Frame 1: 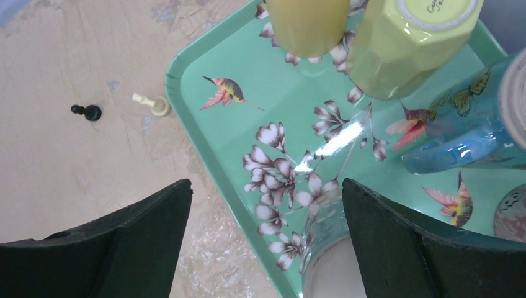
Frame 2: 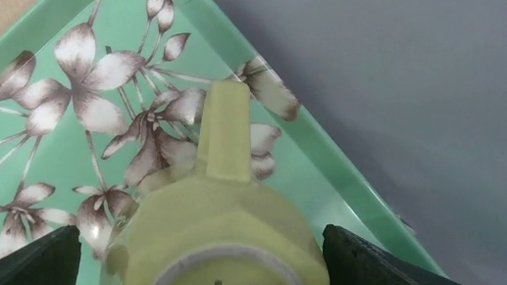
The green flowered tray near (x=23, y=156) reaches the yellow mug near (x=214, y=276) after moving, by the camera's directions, 0.095 metres to the right, 0.039 metres down and 0.100 metres back.
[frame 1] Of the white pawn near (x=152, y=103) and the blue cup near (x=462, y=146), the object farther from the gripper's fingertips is the white pawn.
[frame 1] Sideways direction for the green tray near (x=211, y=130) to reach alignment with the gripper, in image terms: right.
